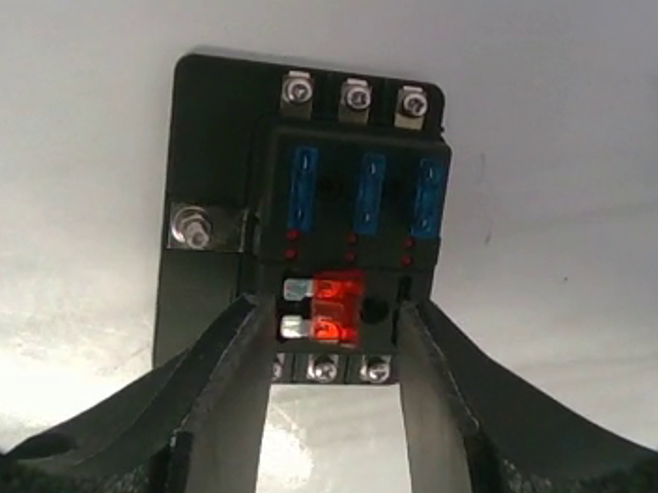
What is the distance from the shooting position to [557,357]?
22.6 cm

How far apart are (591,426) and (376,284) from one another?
105 millimetres

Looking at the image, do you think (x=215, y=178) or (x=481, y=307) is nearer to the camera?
(x=215, y=178)

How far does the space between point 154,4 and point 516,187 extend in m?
0.110

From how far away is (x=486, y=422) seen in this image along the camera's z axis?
0.084 metres

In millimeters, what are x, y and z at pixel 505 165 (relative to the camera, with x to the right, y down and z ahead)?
(50, -23, 207)

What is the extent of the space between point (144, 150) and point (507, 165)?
99 millimetres

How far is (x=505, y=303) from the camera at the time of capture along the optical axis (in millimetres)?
218

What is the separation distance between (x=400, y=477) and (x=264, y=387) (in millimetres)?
101

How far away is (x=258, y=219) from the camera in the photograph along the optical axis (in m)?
0.179

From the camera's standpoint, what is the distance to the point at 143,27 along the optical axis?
0.178 metres

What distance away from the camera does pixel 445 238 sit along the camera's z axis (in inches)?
8.20

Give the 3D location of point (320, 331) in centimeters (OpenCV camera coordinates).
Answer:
(-0.2, 2.1, 18.4)

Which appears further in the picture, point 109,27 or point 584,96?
point 584,96

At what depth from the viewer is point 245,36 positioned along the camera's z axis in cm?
18.3

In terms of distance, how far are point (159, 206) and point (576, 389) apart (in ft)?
0.459

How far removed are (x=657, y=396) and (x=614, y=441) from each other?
0.180 meters

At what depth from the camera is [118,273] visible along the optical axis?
0.627 ft

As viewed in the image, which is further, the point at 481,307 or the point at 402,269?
the point at 481,307

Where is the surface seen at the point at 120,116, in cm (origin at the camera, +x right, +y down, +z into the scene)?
(-5.1, -3.2, 18.2)

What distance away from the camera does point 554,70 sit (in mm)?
203
